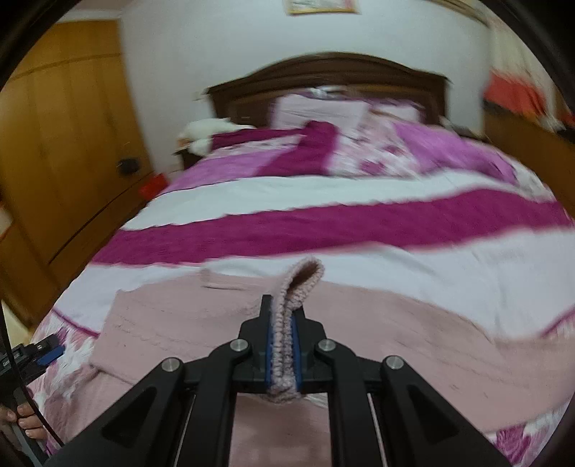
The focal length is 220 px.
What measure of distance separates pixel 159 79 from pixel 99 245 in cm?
165.2

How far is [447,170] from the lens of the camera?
45.4 centimetres

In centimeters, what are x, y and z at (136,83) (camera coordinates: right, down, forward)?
(-146.1, -166.4, 146.6)

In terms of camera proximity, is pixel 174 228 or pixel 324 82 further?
pixel 324 82

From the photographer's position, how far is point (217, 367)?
66mm

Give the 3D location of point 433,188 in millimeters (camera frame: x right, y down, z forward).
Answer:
(392, -142, 442)

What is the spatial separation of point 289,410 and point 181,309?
21.8 cm

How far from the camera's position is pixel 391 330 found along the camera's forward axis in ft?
0.716

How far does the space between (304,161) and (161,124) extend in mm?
1910

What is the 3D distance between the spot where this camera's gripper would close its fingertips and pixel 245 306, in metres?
0.180

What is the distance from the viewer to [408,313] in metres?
0.228

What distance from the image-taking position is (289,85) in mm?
1371

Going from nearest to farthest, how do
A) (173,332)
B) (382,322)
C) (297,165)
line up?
(382,322)
(173,332)
(297,165)

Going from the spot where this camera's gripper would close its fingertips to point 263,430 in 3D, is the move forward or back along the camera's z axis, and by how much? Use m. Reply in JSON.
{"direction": "forward", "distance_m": 0.032}

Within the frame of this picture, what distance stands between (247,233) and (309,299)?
220 millimetres

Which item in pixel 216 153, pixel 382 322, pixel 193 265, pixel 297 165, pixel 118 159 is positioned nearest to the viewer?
pixel 382 322

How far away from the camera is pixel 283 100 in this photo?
139.5 cm

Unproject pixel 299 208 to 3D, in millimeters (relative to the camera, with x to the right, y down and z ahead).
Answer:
(50, -83, 502)

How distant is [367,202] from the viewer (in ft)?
1.529

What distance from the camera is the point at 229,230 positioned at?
48.2 cm

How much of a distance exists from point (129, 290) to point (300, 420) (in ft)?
1.265

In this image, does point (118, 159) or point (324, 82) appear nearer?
point (324, 82)

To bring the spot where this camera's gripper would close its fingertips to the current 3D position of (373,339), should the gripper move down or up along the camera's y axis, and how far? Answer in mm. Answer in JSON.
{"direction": "down", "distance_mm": 70}

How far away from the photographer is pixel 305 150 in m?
0.771

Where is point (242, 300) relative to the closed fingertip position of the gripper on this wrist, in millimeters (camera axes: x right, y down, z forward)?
(-51, 42, 177)

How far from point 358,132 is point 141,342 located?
3.676 feet
